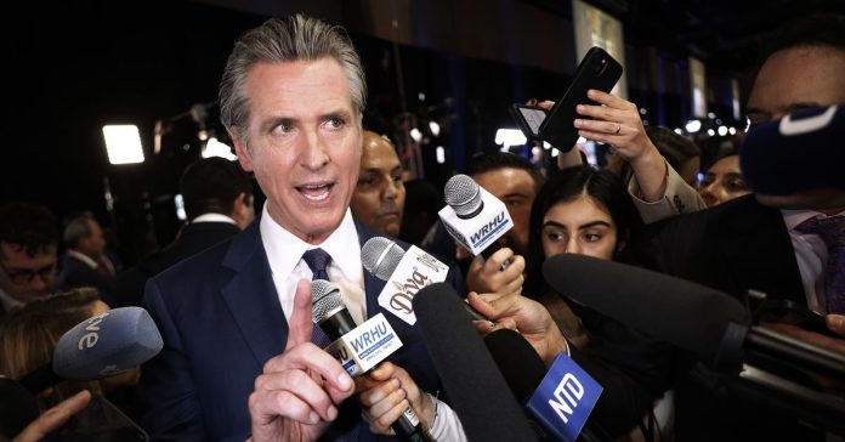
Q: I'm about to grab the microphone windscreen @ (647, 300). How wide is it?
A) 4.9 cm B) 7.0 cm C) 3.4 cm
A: A
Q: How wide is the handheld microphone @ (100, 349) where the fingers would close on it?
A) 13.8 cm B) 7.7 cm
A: B
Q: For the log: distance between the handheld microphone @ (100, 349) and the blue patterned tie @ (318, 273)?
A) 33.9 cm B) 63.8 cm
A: A
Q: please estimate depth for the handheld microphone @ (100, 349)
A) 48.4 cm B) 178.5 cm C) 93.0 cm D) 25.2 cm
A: C
